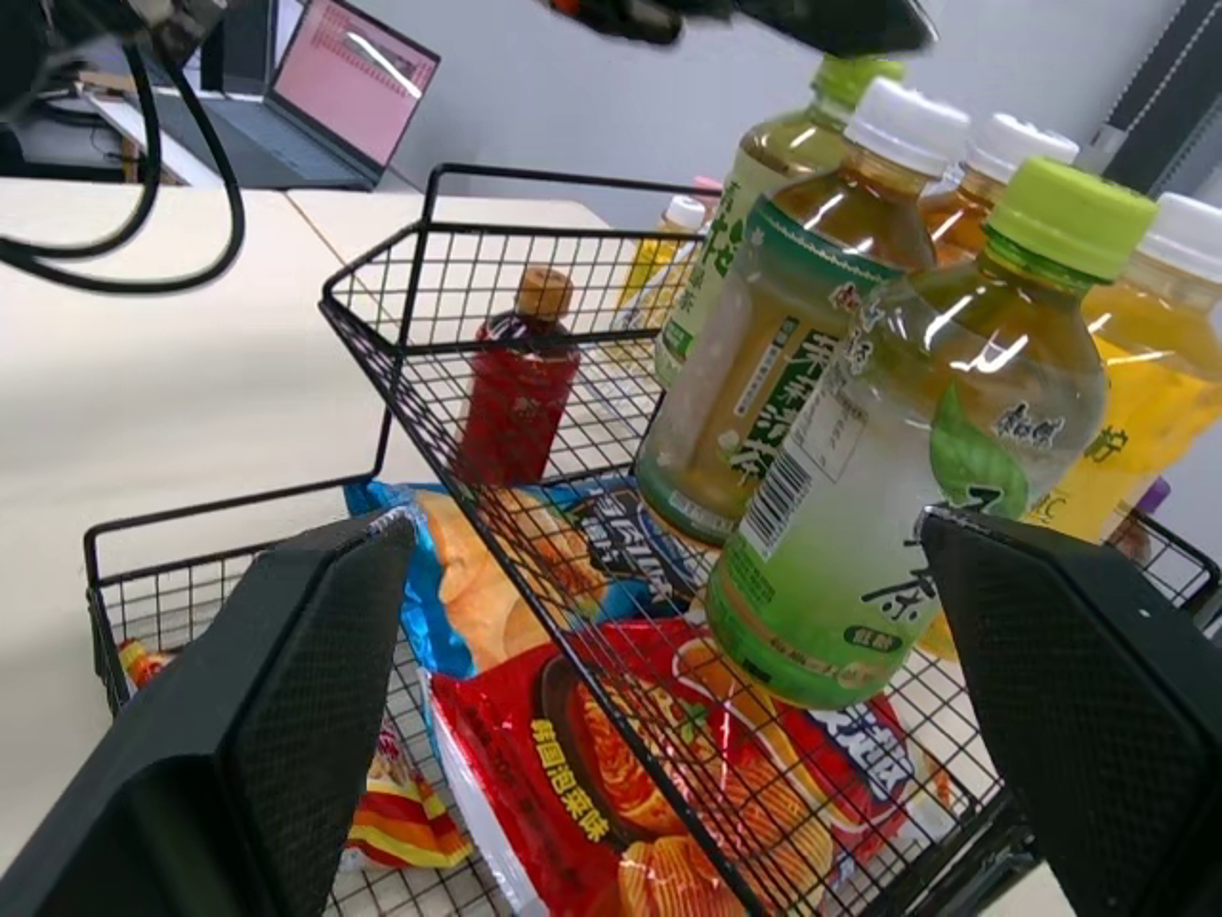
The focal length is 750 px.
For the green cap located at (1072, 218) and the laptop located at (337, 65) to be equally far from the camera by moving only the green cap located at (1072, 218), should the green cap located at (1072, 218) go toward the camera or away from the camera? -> away from the camera
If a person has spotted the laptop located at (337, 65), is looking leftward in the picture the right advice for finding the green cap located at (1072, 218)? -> no
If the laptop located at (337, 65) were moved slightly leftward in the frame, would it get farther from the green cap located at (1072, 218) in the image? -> yes
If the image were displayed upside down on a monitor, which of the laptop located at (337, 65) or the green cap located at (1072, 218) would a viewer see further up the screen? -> the green cap
